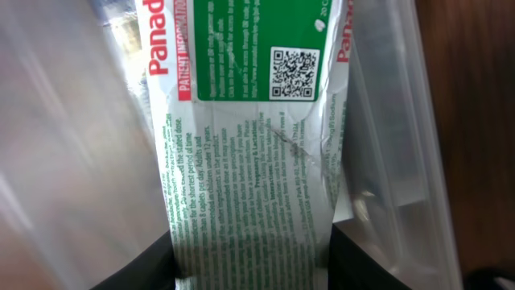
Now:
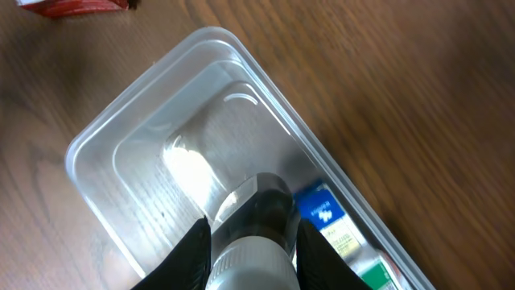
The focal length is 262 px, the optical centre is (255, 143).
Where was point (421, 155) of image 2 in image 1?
out of view
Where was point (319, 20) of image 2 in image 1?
out of view
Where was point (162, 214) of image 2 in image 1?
out of view
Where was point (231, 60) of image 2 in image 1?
out of view
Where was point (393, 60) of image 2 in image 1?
out of view
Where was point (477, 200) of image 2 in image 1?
[485, 37]
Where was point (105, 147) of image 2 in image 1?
out of view
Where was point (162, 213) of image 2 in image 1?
out of view
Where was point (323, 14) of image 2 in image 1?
out of view
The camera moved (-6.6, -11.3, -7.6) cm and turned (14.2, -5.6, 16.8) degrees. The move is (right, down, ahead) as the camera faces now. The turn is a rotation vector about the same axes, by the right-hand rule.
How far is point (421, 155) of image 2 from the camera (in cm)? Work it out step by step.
Same point in image 1: out of view, so can't triangulate
Depth by eye ≈ 23.0 cm
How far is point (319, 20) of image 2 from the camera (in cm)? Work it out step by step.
Same point in image 1: out of view, so can't triangulate
Depth by eye ≈ 23.3 cm
